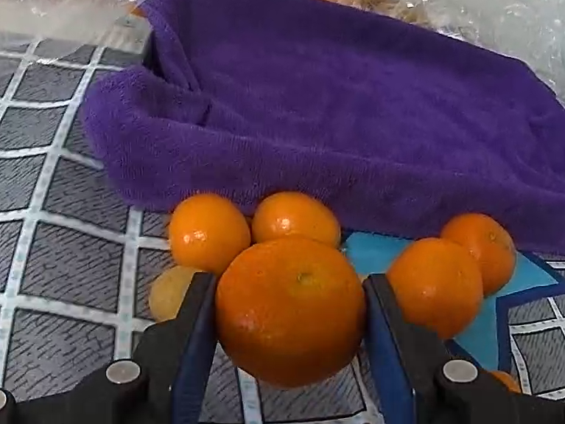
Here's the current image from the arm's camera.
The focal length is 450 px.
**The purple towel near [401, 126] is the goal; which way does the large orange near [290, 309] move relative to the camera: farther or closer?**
farther

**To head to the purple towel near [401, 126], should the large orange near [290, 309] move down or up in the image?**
up

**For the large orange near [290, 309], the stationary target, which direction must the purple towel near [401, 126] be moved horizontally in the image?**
left

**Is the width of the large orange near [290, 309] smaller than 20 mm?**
no

